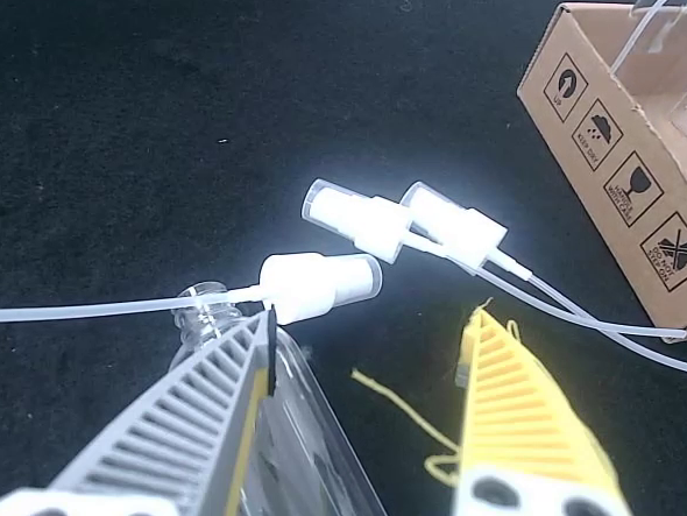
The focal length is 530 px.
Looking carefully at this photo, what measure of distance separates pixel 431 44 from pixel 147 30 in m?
0.161

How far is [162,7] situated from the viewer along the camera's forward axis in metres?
0.296

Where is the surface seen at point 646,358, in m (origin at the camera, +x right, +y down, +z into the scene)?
(0.118, 0.039, 0.210)

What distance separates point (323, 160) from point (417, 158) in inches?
1.87

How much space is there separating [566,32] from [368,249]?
0.136 metres

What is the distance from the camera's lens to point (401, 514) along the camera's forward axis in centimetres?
16.6

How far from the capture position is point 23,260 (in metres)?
0.194

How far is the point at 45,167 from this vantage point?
219mm

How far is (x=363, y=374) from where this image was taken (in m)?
0.191

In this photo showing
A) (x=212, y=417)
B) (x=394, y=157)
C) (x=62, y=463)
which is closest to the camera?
(x=212, y=417)

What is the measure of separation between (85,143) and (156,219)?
0.182 ft

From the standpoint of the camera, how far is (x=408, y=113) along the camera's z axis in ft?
0.908

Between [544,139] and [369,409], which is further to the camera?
[544,139]

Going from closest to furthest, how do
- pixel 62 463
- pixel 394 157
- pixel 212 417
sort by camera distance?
pixel 212 417 < pixel 62 463 < pixel 394 157

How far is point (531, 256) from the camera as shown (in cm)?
23.0

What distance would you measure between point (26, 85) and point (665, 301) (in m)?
0.294

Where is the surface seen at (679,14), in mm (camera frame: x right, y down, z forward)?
(154, -112, 243)

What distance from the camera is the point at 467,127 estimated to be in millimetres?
277

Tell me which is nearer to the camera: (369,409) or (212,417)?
(212,417)

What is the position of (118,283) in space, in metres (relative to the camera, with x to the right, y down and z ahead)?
(-0.083, 0.009, 0.194)

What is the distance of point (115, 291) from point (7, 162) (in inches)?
3.20

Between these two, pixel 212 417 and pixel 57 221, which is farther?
pixel 57 221

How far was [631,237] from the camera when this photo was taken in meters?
0.223
